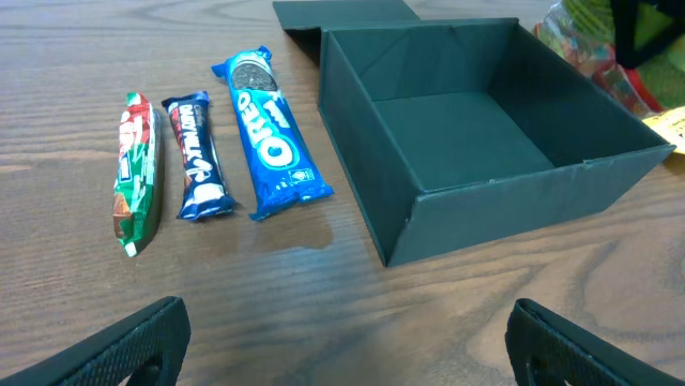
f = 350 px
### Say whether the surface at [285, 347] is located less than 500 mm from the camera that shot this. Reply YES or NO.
YES

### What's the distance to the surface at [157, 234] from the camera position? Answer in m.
0.236 m

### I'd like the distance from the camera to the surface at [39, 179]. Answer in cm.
25.3 cm

